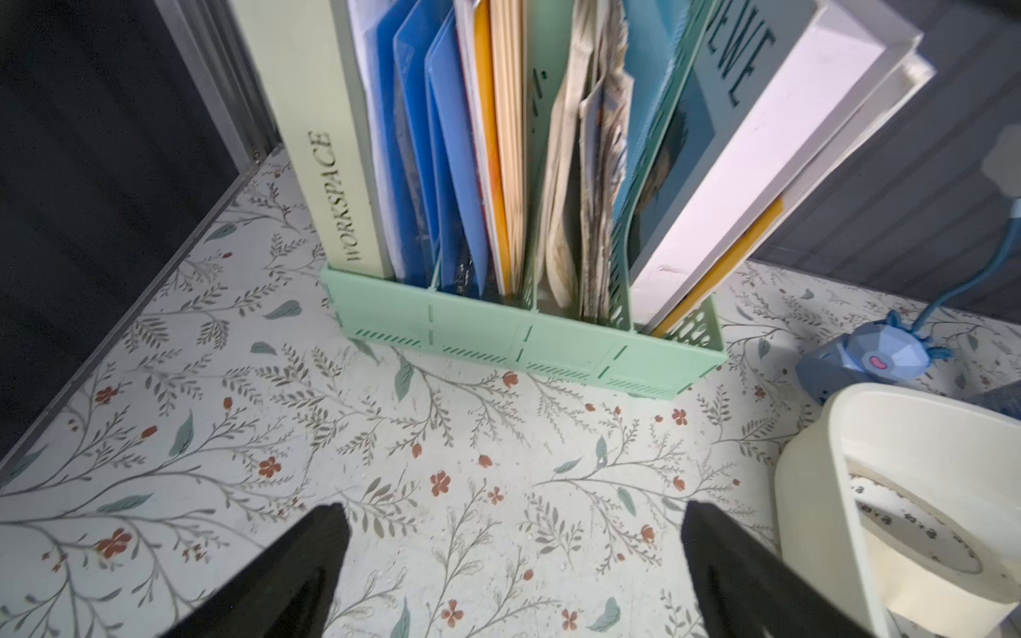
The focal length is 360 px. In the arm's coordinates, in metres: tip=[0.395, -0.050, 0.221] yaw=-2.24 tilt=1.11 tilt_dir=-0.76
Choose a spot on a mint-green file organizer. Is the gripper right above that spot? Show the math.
Mint-green file organizer: pixel (498, 342)
Spot straight below the gripper: (459, 568)
Gap right in the picture ≈ 0.017 m
Gap up in the picture ≈ 0.149 m
Picture right, in the arm's axes = (cos(yaw), sin(yaw)) = (cos(-2.24), sin(-2.24)) = (-0.620, -0.784)
Picture up, in the arm's axes = (-sin(yaw), cos(yaw)) = (0.784, -0.620)
Move = gap right × picture right + gap up × picture up = 0.017 × (-0.620, -0.784) + 0.149 × (0.784, -0.620) = (0.106, -0.106) m
Target = tip + move = (0.395, -0.050) + (0.106, -0.106) = (0.501, -0.156) m
Length of the move = √(0.106² + (-0.106)²) = 0.150 m
Lined up (within 0.02 m)? 0.150 ≥ 0.02, so no
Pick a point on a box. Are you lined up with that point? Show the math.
Box: pixel (801, 497)
Spot straight below the gripper: (459, 568)
Gap right in the picture ≈ 0.260 m
Gap up in the picture ≈ 0.041 m
Picture right, in the arm's axes = (cos(yaw), sin(yaw)) = (cos(-2.24), sin(-2.24)) = (-0.620, -0.784)
Picture up, in the arm's axes = (-sin(yaw), cos(yaw)) = (0.784, -0.620)
Move = gap right × picture right + gap up × picture up = 0.260 × (-0.620, -0.784) + 0.041 × (0.784, -0.620) = (-0.129, -0.229) m
Target = tip + move = (0.395, -0.050) + (-0.129, -0.229) = (0.266, -0.279) m
Length of the move = √((-0.129)² + (-0.229)²) = 0.263 m
Lined up (within 0.02 m)? 0.263 ≥ 0.02, so no
